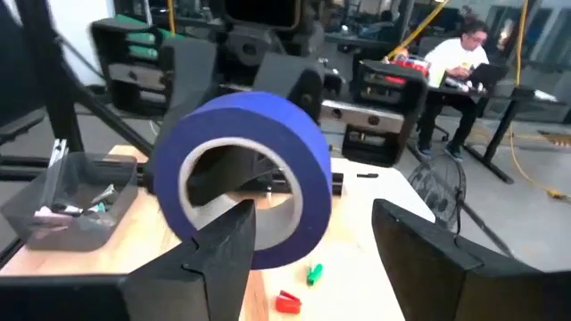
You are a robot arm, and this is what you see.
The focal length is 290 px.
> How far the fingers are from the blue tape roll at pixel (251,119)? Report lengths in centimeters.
4.4 cm
